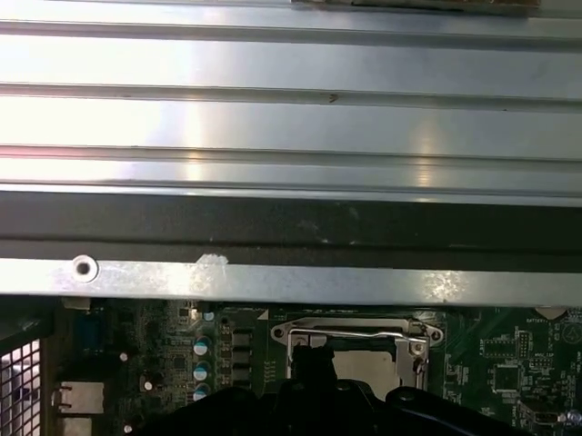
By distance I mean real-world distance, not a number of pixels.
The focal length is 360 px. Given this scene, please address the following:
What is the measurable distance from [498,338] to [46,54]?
33.4 centimetres

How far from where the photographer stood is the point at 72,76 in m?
0.230

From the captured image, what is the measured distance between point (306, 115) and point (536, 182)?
16.2 centimetres

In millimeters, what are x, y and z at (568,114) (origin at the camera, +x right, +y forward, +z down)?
(190, 242, -73)

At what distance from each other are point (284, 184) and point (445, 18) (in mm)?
152

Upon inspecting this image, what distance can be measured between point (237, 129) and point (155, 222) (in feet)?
0.610

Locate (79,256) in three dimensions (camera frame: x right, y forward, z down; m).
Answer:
(-0.037, 0.064, 0.006)

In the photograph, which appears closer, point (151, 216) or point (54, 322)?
point (151, 216)

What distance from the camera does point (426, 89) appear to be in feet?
0.776

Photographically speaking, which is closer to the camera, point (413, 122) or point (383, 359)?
point (383, 359)

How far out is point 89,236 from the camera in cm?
6.3

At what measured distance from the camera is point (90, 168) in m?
0.239

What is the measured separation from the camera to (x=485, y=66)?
23.7cm

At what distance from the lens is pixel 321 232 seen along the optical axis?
0.063 meters

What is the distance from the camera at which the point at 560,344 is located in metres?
0.217

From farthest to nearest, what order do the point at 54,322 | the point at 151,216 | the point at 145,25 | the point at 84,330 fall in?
the point at 145,25, the point at 84,330, the point at 54,322, the point at 151,216

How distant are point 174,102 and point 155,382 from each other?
0.175 m

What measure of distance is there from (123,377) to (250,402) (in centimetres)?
14.2

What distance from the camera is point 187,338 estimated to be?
21.3cm

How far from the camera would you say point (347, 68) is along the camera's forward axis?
235 mm

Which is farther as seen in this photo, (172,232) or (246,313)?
(246,313)

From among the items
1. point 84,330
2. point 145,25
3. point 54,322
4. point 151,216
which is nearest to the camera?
point 151,216

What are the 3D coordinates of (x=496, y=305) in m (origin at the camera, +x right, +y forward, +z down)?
(0.038, 0.065, 0.015)
